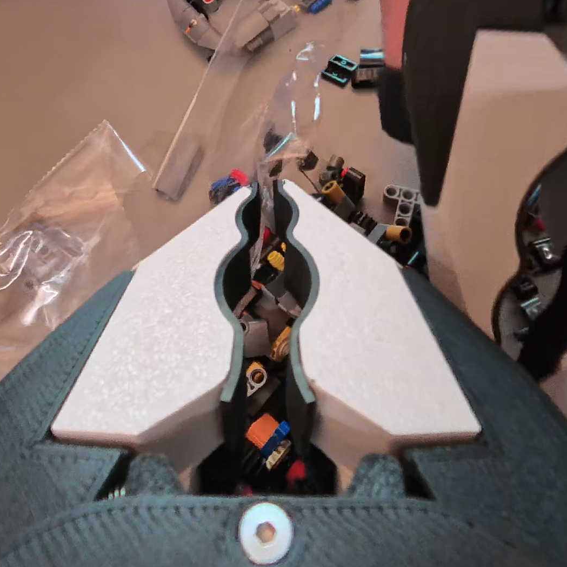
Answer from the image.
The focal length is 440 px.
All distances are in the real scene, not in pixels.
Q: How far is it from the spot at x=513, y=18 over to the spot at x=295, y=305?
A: Around 13.0 cm.
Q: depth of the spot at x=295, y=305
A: Around 19.1 cm.
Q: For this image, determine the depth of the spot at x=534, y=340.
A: Around 12.9 cm.
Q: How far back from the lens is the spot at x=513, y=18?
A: Around 8.5 cm.
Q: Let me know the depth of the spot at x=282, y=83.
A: Around 24.3 cm.
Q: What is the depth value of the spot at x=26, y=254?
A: Around 20.7 cm.
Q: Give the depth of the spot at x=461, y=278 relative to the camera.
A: Around 11.6 cm.
